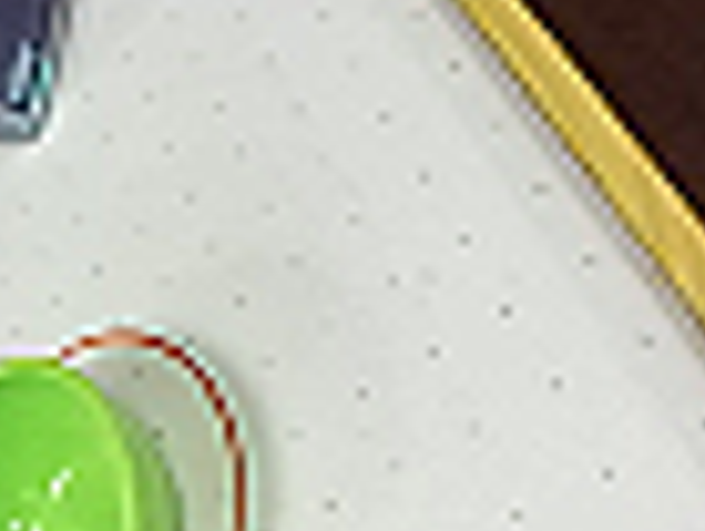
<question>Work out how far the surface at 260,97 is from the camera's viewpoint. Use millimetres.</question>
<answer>about 339 mm</answer>
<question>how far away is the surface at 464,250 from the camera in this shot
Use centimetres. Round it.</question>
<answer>about 29 cm</answer>
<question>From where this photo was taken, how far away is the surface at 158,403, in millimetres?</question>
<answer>about 333 mm</answer>
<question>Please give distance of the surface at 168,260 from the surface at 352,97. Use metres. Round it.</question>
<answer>about 0.09 m</answer>
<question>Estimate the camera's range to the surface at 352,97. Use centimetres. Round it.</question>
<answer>about 32 cm</answer>
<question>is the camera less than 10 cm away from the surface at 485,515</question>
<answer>nope</answer>
